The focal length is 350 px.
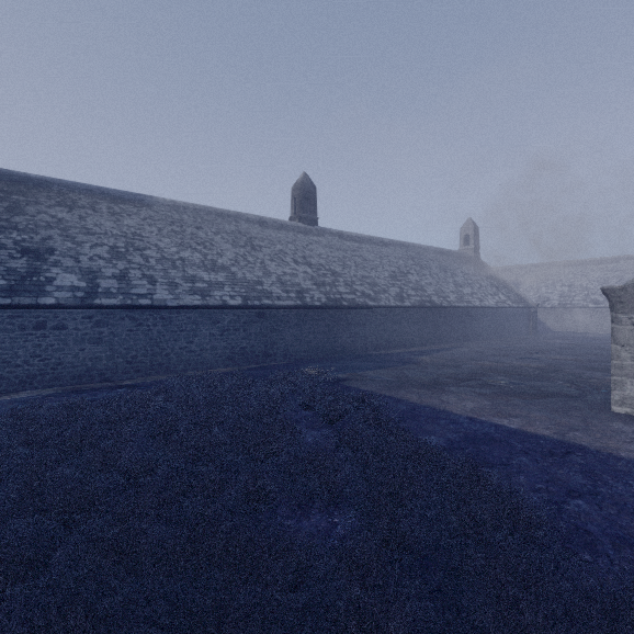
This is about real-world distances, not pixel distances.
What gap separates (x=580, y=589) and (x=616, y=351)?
8352 millimetres

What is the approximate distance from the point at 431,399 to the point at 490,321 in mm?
23427

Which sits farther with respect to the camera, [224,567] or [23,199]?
[23,199]

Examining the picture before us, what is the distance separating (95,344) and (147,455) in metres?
9.02

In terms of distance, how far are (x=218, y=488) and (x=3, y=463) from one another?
12.7ft

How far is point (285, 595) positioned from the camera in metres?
3.00

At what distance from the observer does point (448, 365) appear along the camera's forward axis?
16.6 m

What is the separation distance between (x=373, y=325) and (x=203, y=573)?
19.3 meters

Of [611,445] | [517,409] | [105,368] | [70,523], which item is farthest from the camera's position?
[105,368]

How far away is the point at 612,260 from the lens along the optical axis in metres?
42.0

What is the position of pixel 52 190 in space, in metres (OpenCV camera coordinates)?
(-12.51, -6.01, 16.69)

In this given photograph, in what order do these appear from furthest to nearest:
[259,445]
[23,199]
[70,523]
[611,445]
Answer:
[23,199] > [611,445] > [259,445] > [70,523]

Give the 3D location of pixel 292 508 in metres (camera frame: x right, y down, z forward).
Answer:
(-0.33, 2.61, 4.87)

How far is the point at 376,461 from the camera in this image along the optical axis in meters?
5.40

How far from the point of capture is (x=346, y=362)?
17.7 meters

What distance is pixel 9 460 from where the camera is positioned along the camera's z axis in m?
5.54

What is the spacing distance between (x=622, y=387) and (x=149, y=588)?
11.1m

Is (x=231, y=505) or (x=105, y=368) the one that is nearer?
(x=231, y=505)

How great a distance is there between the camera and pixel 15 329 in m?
11.8

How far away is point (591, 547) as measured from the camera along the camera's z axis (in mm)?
4013

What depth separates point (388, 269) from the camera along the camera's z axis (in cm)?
2701

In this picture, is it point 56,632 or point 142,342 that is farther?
point 142,342

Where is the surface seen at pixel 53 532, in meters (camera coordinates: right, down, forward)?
(-2.79, 2.28, 3.83)
